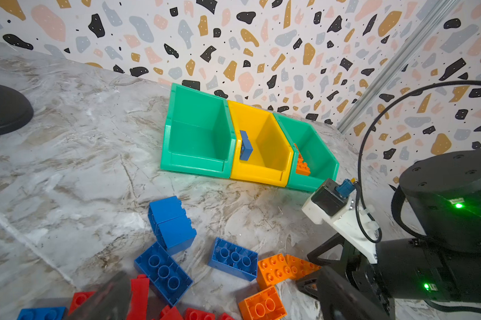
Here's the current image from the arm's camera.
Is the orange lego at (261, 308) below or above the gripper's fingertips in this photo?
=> below
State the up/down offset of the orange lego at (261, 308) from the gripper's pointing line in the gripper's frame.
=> 15 centimeters down
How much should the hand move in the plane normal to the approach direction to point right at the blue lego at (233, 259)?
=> 1 centimeter right, then 13 centimeters down
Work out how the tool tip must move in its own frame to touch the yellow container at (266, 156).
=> 10 centimeters right, then 8 centimeters down, then 34 centimeters forward
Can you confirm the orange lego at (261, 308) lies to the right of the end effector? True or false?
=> true
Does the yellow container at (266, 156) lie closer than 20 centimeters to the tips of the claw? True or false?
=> false
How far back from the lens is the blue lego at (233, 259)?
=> about 26 centimeters
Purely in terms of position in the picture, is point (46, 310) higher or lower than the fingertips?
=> lower
